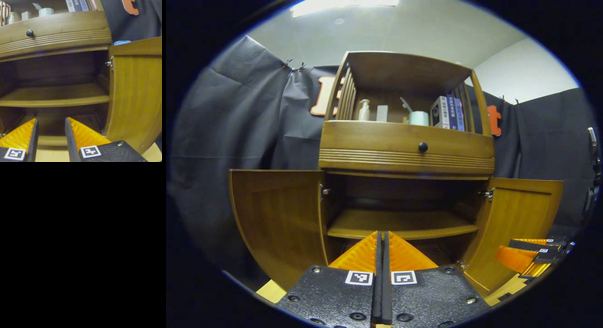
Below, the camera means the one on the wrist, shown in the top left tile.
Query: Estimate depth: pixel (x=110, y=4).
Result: The camera is 70.3 centimetres from pixel (x=110, y=4).
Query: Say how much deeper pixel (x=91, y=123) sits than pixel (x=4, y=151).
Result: Something like 57.6 centimetres.
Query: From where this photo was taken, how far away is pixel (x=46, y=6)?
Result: About 60.1 centimetres from the camera.
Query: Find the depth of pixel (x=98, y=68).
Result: About 57.9 centimetres.
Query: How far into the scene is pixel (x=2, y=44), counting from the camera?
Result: That's 29.6 centimetres.
